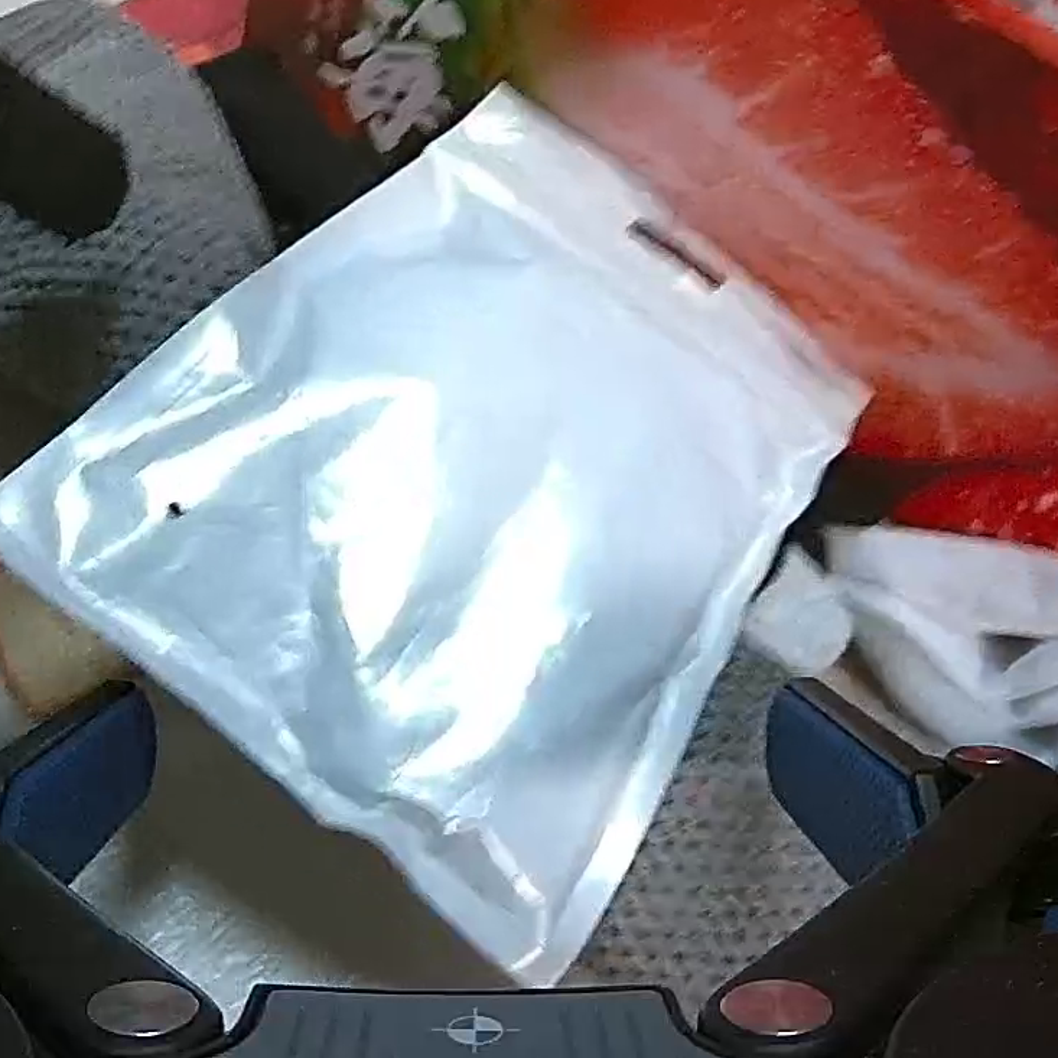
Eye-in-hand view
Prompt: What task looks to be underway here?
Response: Probably picking up a white pouch

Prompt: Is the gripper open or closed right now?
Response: The gripper is open, with its fingers spread wide apart.

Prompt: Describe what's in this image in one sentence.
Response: A gripper's two blue-padded fingers are around the lower part of a view of a shiny white plastic pouch with a slot near its top edge, lying on a cluttered, patterned background with a large red area and more white material to the right.

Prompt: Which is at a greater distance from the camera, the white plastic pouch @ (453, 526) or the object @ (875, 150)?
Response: the object @ (875, 150)

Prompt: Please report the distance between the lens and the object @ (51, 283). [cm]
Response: approx. 18.4 cm

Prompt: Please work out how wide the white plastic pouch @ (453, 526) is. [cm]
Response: approx. 10.4 cm

